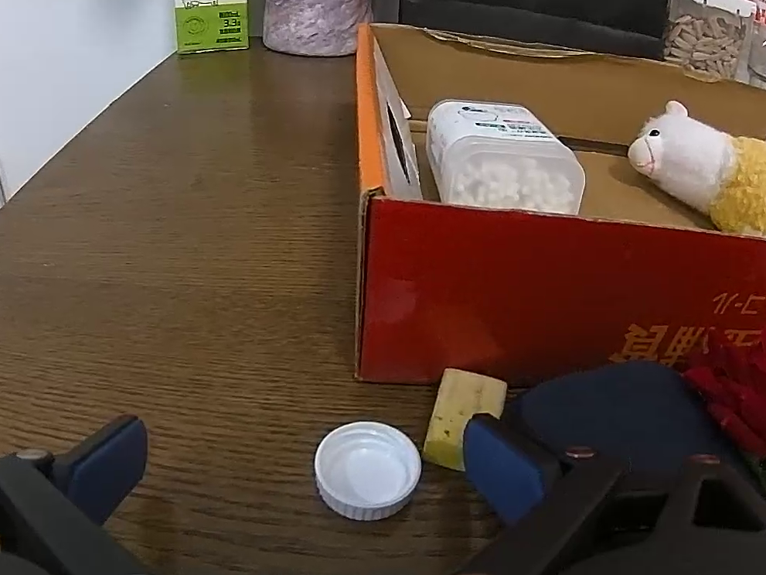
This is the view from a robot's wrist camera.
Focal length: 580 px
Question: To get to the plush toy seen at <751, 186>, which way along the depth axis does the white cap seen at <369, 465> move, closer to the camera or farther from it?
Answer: Farther

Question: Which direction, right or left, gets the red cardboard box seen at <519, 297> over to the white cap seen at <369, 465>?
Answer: Left

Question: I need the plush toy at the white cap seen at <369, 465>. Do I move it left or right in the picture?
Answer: Left

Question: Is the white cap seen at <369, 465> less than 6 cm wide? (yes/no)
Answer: Yes

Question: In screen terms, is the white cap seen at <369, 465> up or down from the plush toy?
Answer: Down

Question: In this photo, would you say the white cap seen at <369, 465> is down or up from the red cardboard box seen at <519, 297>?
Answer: Down

